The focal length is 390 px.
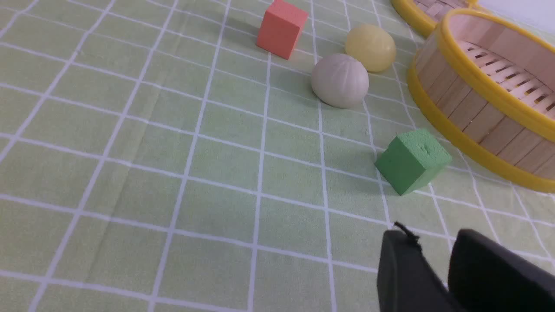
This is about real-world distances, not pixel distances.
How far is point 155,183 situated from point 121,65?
0.113 meters

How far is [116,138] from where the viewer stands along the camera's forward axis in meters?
0.246

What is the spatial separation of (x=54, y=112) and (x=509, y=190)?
365 mm

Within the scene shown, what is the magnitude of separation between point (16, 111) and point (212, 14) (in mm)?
209

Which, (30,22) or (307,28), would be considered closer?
(30,22)

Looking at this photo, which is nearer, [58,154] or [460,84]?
[58,154]

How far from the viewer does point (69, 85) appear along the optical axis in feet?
0.862

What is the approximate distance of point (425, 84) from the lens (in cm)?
39.6

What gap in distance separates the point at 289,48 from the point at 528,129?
0.217 meters

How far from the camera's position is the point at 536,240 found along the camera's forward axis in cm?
31.5

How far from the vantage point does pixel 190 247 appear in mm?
213

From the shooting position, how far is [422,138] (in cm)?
29.7

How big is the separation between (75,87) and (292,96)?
0.166 meters

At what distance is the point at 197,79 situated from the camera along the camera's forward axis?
0.311 m

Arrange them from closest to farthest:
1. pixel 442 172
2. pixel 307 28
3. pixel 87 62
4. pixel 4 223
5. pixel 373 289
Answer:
pixel 4 223 < pixel 373 289 < pixel 87 62 < pixel 442 172 < pixel 307 28

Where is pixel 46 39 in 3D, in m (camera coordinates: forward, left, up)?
(0.285, 0.169, 0.088)

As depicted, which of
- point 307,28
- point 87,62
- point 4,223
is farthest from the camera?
point 307,28

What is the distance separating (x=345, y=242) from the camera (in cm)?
25.0

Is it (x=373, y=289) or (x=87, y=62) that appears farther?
(x=87, y=62)

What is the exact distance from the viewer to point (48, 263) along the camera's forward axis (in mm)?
184

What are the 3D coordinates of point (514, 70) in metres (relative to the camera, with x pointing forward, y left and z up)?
(0.481, -0.287, 0.111)

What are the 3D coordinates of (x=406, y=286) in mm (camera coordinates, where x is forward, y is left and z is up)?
(82, -26, -26)

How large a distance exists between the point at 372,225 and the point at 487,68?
299 mm
